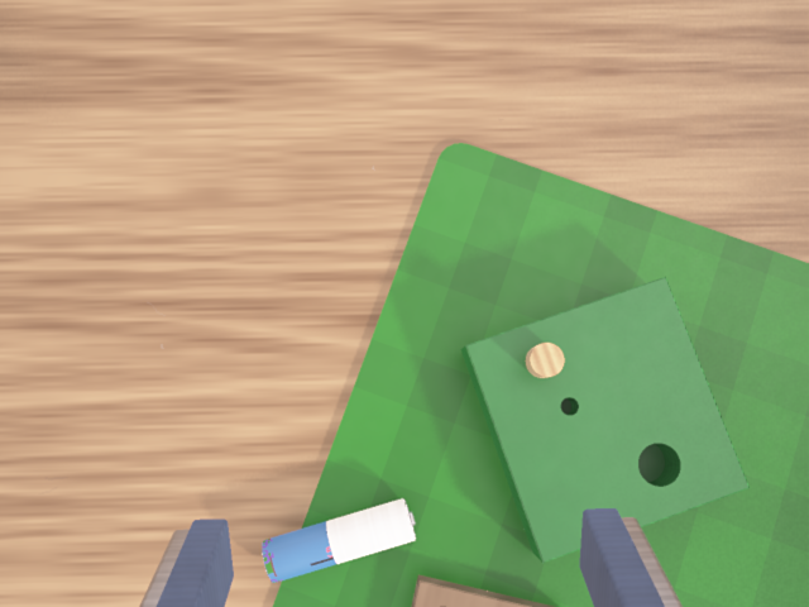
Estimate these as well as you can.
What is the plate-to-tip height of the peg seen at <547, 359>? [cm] 0.9 centimetres.
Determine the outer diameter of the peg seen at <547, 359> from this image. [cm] 1.1 centimetres.
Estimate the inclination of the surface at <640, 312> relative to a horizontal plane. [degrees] 0 degrees.
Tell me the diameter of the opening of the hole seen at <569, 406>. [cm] 0.6 centimetres.
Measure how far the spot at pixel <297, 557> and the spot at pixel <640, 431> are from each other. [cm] 12.1 centimetres.
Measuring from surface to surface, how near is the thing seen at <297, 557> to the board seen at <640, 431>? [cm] 3.5 centimetres.
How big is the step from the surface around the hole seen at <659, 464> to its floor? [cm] 1.5 centimetres.
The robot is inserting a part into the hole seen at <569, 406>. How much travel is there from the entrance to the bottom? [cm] 1.0 centimetres.
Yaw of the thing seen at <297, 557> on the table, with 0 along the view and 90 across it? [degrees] 69 degrees.
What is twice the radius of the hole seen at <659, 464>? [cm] 1.4 centimetres.
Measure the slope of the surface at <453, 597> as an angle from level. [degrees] 1 degree.
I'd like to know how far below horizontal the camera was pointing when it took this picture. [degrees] 82 degrees.
